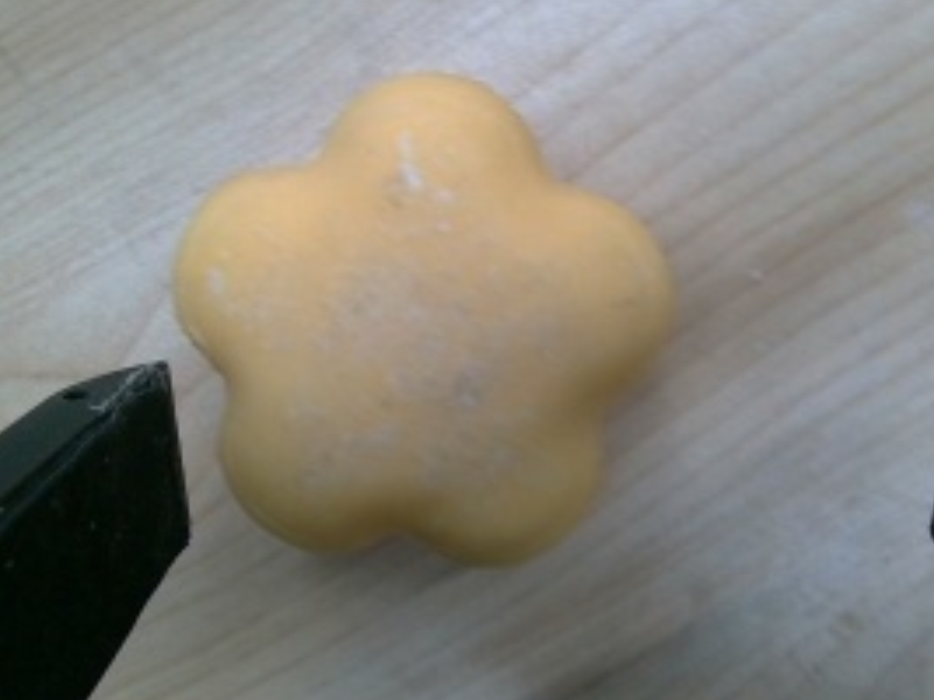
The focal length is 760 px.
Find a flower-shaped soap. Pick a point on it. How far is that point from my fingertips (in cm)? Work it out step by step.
Where the fingertips would meet: at (548, 421), depth ~ 11.2 cm
Flower-shaped soap: at (425, 302), depth ~ 9.5 cm
Forward = object depth - fingertip depth = 9.5 - 11.2 = -1.7 cm
Right of the fingertips ~ -1.7 cm
Down from the fingertips ~ -1.6 cm
Straight-line distance = sqrt(forward**2 + right**2 + down**2) = sqrt((-1.7)**2 + (-1.7)**2 + (-1.6)**2) = 2.9 cm
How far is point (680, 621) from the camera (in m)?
0.131
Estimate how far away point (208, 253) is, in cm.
9.9
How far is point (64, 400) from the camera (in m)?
0.079
